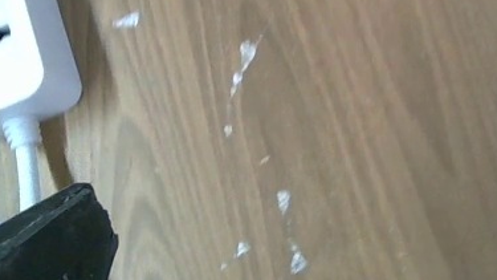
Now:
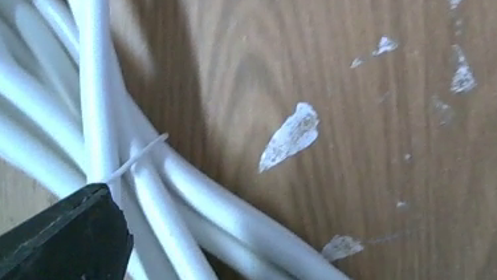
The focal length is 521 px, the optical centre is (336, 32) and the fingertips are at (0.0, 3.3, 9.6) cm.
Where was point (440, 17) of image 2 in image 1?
[276, 221]
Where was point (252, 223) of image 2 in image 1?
out of view
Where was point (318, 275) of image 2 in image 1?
out of view
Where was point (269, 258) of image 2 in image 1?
out of view
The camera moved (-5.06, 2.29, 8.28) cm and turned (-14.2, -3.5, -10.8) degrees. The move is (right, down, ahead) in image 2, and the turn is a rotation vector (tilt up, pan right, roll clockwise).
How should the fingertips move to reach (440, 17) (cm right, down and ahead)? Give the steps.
Match in image 1: (276, 221)
Lens distortion: small
Without the rotation = (276, 221) rotated by (14.2, 3.5, 10.8) degrees = (290, 74)
Parallax in x = 290 − 440 = -150 px
Pixels from centre = 290 − 336 = -46 px
Depth = (focal length × move right − pixels from centre × move ahead) / parallax = (521 × (-5.06) − (-46) × 8.28) / (-150) = (-2636.26 − (-380.88)) / (-150) = -2255.38 / (-150) = 15.0 cm
Right of the camera = (x − centre x) × depth / focal length = (440 − 336) × 15.0 / 521 = 3.0 cm
Down from the camera = (y − centre y) × depth / focal length = (17 − 32) × 15.0 / 521 = -0.4 cm
From the fingertips = (right, down, depth) − fingertips = (3.0, -0.4, 15.0) − (0.0, 3.3, 9.6) = (3.0, -3.7, 5.4) cm
Between the fingers? no
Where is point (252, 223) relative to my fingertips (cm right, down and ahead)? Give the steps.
Match in image 1: out of view, so can't triangulate
Estimated depth ≈ 13.2 cm
Right of the camera = (x − centre x) × depth / focal length = (252 − 336) × 13.2 / 521 = -2.1 cm
Down from the camera = (y − centre y) × depth / focal length = (223 − 32) × 13.2 / 521 = 4.8 cm
From the fingertips = (right, down, depth) − fingertips = (-2.1, 4.8, 13.2) − (0.0, 3.3, 9.6) = (-2.1, 1.5, 3.6) cm
Between the fingers? no
